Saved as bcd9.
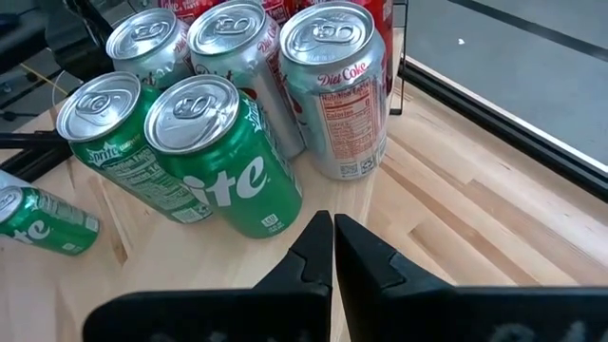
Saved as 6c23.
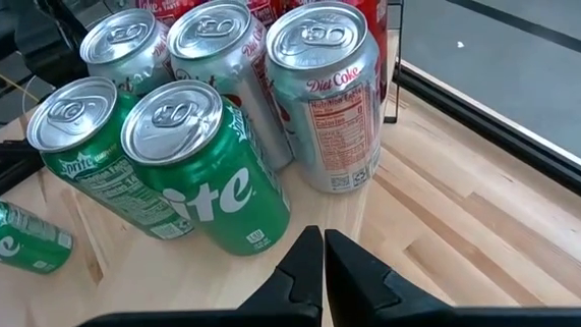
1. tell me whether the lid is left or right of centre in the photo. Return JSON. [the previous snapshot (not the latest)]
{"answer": "left"}
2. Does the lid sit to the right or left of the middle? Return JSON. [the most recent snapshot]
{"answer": "left"}
